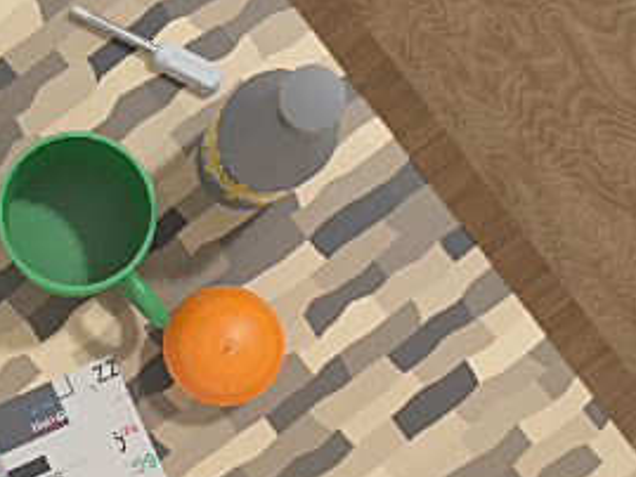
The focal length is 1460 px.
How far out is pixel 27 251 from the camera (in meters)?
0.857

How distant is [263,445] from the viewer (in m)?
0.879

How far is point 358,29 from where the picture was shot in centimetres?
155.0

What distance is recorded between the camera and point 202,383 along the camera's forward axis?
2.689ft

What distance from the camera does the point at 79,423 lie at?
2.820 ft

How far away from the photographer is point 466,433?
35.47 inches
